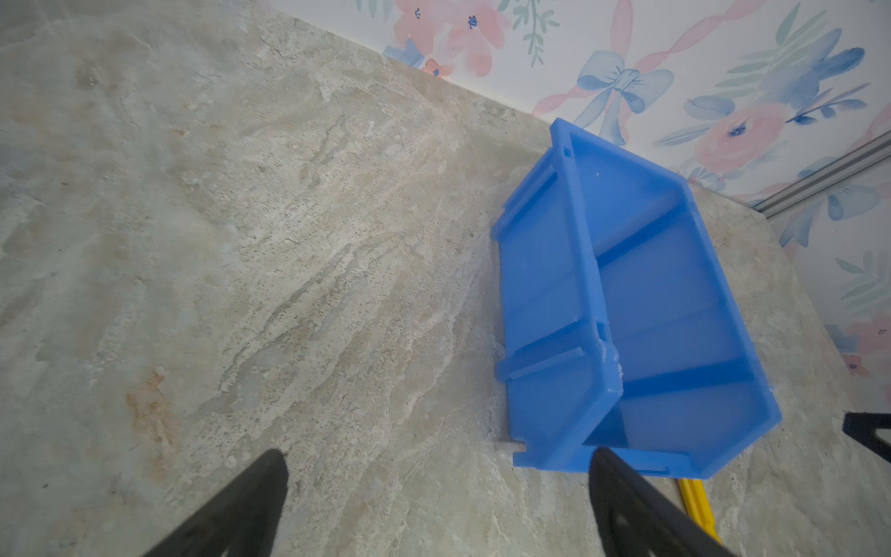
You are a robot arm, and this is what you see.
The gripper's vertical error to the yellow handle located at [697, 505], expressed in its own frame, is 20.7 cm down.
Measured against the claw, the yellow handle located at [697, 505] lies right.
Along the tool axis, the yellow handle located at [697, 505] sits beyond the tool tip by 10.5 cm.
